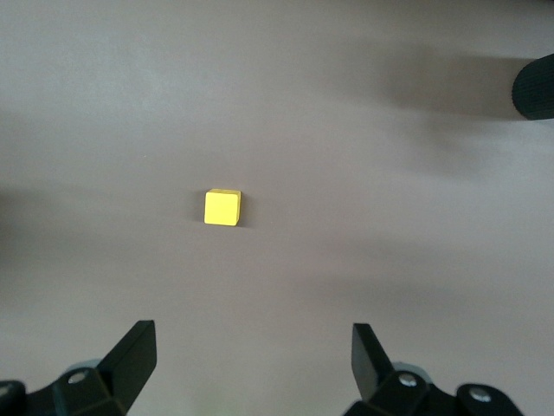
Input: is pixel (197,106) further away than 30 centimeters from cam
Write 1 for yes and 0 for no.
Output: 1
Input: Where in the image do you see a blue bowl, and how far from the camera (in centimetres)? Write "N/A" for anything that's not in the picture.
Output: N/A
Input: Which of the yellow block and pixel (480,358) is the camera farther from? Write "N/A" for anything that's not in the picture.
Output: pixel (480,358)
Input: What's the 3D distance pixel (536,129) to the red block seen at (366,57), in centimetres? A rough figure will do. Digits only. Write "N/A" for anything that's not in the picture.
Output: N/A
